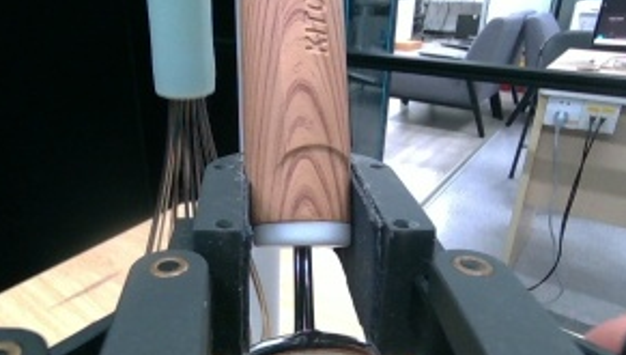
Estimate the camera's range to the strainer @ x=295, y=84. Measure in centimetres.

9.6

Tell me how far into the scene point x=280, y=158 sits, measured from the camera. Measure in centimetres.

9.4

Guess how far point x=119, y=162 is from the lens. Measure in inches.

53.6

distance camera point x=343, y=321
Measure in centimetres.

48.7

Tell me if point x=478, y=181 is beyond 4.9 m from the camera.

No.

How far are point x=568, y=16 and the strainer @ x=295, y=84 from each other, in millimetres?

4162

